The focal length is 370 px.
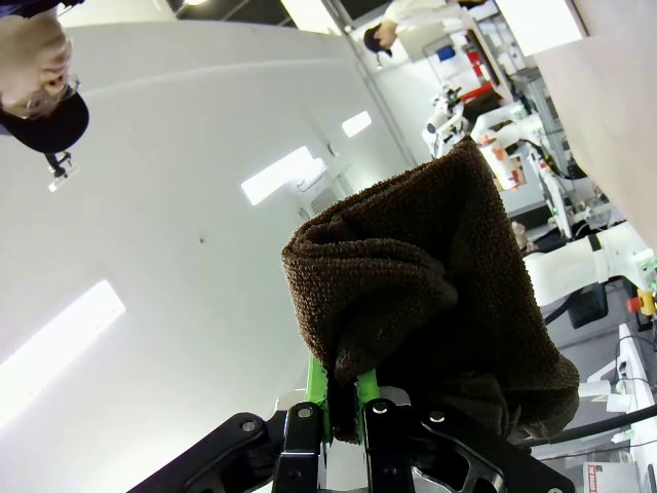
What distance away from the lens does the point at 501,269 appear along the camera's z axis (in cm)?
11.3

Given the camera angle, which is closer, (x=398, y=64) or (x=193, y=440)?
(x=193, y=440)

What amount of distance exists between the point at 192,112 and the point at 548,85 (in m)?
2.201

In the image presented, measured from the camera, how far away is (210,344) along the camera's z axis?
6.337ft

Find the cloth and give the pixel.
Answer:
[431,278]

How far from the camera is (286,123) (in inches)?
127.45

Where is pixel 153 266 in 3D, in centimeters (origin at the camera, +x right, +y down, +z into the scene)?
(-89.5, 5.6, 178.0)

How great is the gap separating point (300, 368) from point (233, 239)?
3.140ft

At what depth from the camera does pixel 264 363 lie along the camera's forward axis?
2193mm

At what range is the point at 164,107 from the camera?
2096mm

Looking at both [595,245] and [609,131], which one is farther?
[595,245]

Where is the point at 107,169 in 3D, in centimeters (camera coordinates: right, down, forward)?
(-114.5, -44.6, 167.3)

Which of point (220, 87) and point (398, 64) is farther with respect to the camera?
point (398, 64)

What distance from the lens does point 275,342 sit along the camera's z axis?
2.322 meters

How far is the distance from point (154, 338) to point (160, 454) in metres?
0.576

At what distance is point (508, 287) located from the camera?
11.4cm

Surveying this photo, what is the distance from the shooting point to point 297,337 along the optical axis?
8.186 ft

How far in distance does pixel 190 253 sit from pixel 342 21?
5509 mm
